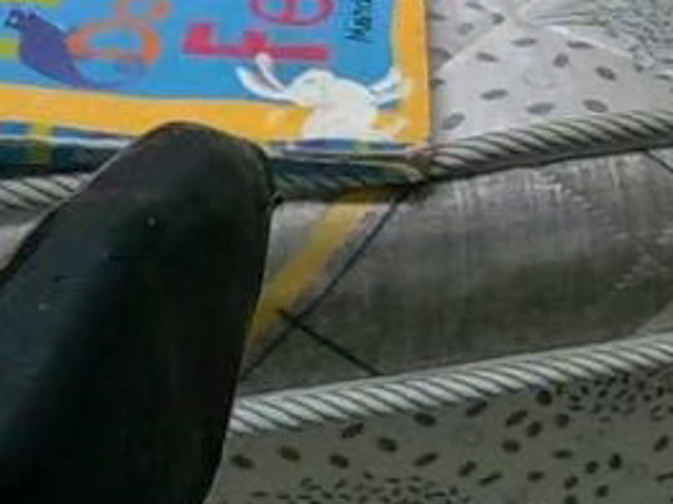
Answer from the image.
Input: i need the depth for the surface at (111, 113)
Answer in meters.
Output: approximately 0.292 m
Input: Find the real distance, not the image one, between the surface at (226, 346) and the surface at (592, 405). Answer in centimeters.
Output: approximately 25.2 cm
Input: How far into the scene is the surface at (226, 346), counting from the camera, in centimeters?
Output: approximately 9.5 cm
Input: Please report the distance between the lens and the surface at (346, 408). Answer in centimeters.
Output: approximately 31.0 cm
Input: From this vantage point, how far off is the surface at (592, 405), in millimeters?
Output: approximately 327 mm
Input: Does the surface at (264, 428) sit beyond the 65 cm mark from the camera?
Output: no
